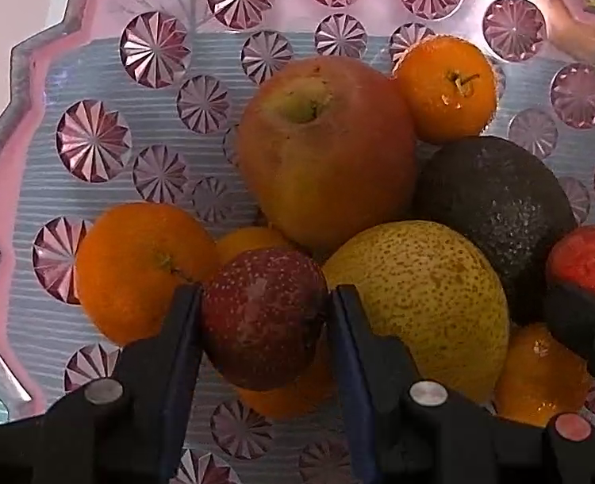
Which has more distance from the camera: the point at (435,363) or the point at (167,352)?
A. the point at (167,352)
B. the point at (435,363)
B
Find the distance between the point at (461,2) and the point at (167,352).
A. 190 mm
B. 348 mm
A
What distance is the point at (199,317) from the camera at?
A. 109 mm
B. 230 mm
C. 486 mm
D. 1026 mm
A
Checking: how far is the point at (286,331) from the point at (533,255)?
A. 44 mm
B. 460 mm
C. 97 mm
D. 211 mm
C
If you stretched a string from the point at (99,354) straight to the point at (435,363), how long would it be?
A. 412 mm
B. 100 mm
C. 50 mm
D. 203 mm
B
What's the distance from my viewpoint to the point at (533,255)?
A. 154 mm
B. 77 mm
A
Given 56 mm, is the point at (286,331) nearer the camera than that?
A. No
B. Yes
A
